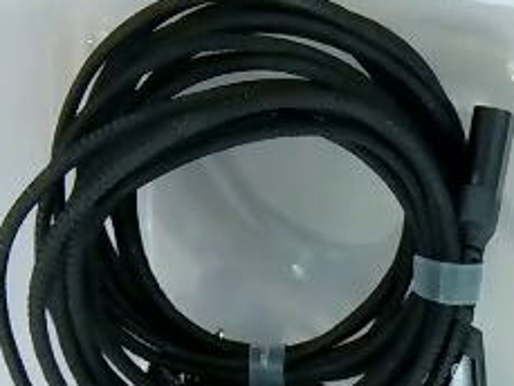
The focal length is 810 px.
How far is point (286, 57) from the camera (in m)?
0.204
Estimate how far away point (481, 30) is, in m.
0.240
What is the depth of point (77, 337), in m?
0.212
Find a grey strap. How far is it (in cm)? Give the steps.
Position in the image: (445, 283)
Edge pixels: (414, 278), (480, 286)
Size in the image = √((480 − 414)² + (286 − 278)²) = 66 px
True size ≈ 1.8 cm
Distance = focal length × true size ÷ size in the image = 810 × 1.8 ÷ 66 = 22.1 cm
